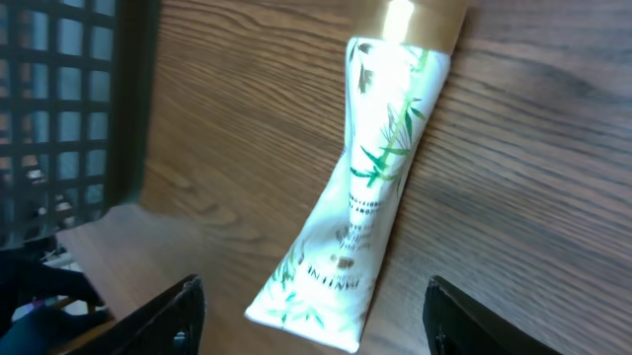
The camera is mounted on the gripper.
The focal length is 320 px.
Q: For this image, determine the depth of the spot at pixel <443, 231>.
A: ~170 millimeters
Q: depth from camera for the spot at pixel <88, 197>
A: ~312 millimeters
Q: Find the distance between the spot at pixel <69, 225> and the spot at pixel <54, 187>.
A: ~48 millimeters
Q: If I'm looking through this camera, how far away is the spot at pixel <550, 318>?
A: ~146 millimeters
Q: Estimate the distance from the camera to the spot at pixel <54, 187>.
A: ~282 millimeters
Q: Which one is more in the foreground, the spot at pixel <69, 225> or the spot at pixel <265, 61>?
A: the spot at pixel <265, 61>
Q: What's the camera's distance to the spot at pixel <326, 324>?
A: ~185 millimeters
